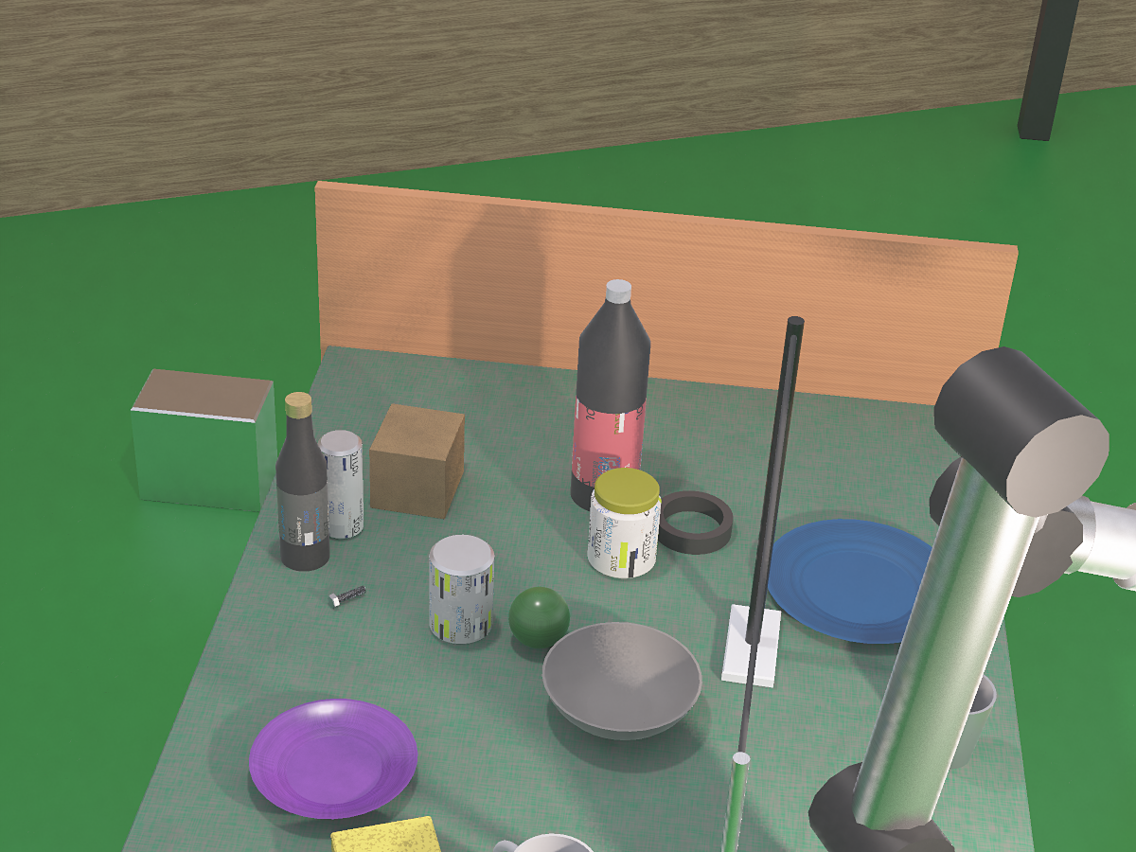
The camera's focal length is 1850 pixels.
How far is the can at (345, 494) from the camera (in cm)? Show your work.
Real span ≈ 13.9 cm
Endpoints: (338, 430), (351, 537)
Span in the image = √((351 − 338)² + (537 − 430)²) = 108 px
Distance from the camera = focal length × real span ÷ span in the image = 1850 × 13.9 ÷ 108 = 238.1 cm
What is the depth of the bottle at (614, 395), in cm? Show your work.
Real span ≈ 8.6 cm
Endpoints: (575, 392), (645, 398)
Span in the image = √((645 − 575)² + (398 − 392)²) = 70 px
Distance from the camera = focal length × real span ÷ span in the image = 1850 × 8.6 ÷ 70 = 227.3 cm
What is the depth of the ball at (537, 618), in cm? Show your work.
Real span ≈ 7.0 cm
Endpoints: (517, 639), (561, 595)
Span in the image = √((561 − 517)² + (639 − 595)²) = 62 px
Distance from the camera = focal length × real span ÷ span in the image = 1850 × 7.0 ÷ 62 = 208.9 cm
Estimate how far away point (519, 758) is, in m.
1.996
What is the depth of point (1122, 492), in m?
3.537
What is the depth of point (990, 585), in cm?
150.7
